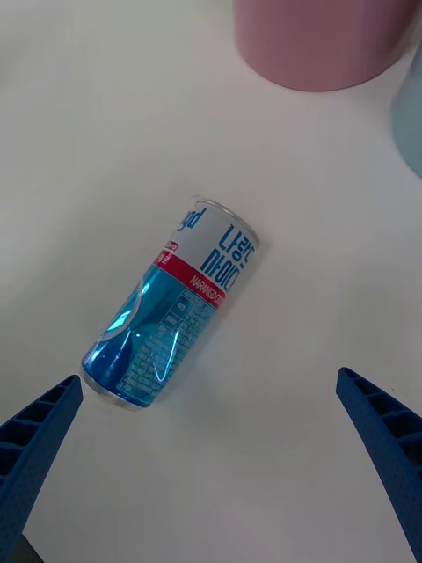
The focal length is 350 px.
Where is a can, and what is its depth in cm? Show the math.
Location: (171, 301)
Opposite edges: (108, 395), (236, 215)
Apparent size = sqrt((236 - 108)**2 + (395 - 215)**2) = 221 px
Physical size ~ 12.9 cm
Distance from the camera = focal length * physical size / apparent size = 350 * 12.9 / 221 = 20.4 cm
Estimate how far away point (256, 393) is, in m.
0.232
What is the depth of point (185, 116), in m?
0.292
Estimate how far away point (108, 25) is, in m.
0.330
